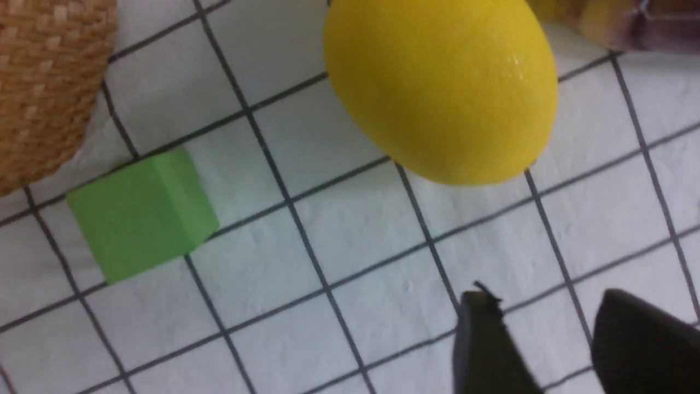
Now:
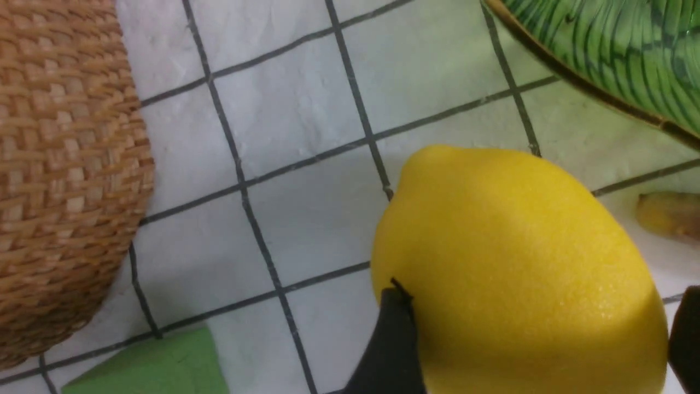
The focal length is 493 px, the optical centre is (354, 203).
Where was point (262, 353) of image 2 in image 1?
[238, 167]
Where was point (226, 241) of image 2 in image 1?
[193, 69]
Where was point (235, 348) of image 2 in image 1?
[213, 166]
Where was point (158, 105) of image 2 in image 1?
out of view
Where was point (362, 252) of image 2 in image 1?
[314, 65]
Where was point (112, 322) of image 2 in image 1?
[95, 154]
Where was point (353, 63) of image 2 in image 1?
out of view
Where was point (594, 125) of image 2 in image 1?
out of view
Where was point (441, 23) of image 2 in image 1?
out of view
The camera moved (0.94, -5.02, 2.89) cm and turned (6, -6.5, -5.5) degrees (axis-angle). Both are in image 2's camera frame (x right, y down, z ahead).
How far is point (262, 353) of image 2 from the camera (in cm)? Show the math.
Match in image 1: (238, 167)
Lens distortion: small
With the camera's turn undone = (238, 167) rotated by (-6, 6.5, 5.5) degrees = (297, 211)
Disparity in y = 211 − 353 = -142 px
Pixels from centre = 211 − 203 = 8 px
Depth = (focal length × move down − pixels from centre × move ahead) ÷ disparity = (493 × (-5.02) − 8 × 2.89) ÷ (-142) = (-2474.86 − 23.12) ÷ (-142) = -2497.98 ÷ (-142) = 17.6 cm
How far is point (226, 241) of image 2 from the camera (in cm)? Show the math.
Match in image 1: (193, 69)
Lens distortion: small
With the camera's turn undone = (193, 69) rotated by (-6, 6.5, 5.5) degrees = (266, 115)
Disparity in y = 115 − 241 = -126 px
Pixels from centre = 115 − 203 = -88 px
Depth = (focal length × move down − pixels from centre × move ahead) ÷ disparity = (493 × (-5.02) − (-88) × 2.89) ÷ (-126) = (-2474.86 − (-254.32)) ÷ (-126) = -2220.54 ÷ (-126) = 17.6 cm
